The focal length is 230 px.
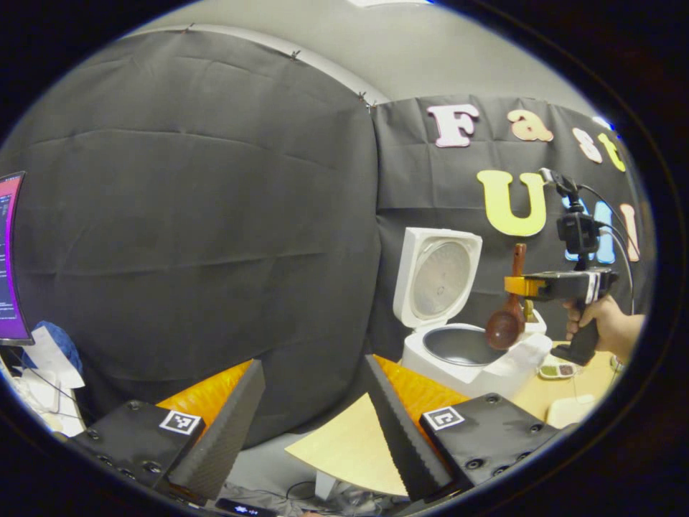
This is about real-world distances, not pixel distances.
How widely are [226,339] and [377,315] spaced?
0.800 meters

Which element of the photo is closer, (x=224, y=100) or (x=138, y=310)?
(x=138, y=310)

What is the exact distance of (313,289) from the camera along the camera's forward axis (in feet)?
3.009

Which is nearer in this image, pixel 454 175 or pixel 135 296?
pixel 135 296

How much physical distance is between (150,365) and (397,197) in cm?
133.2

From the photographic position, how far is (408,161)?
3.707ft

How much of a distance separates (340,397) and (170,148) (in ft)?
4.753

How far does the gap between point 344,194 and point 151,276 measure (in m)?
0.864

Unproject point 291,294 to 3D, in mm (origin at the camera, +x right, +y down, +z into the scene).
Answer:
(-197, 153, 837)

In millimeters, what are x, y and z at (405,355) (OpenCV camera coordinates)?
(155, 259, 494)

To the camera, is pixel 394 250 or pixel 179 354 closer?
pixel 179 354

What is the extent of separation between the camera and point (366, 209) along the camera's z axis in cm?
111.0

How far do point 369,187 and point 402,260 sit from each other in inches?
29.63

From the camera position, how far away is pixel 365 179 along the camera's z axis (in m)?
1.117

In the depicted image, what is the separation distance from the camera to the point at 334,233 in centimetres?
98.7

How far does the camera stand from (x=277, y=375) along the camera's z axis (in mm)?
799

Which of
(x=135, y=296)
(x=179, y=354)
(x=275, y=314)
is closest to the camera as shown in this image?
(x=135, y=296)

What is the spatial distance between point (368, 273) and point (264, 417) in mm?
934

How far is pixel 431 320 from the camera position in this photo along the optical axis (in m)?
0.571

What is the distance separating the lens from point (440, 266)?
52.9 centimetres

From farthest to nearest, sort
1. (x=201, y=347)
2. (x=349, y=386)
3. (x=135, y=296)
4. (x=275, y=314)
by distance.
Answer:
(x=349, y=386) > (x=275, y=314) > (x=201, y=347) > (x=135, y=296)

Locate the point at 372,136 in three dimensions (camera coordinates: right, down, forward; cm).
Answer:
(19.4, -82.8, 119.4)

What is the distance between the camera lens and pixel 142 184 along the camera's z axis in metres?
0.373
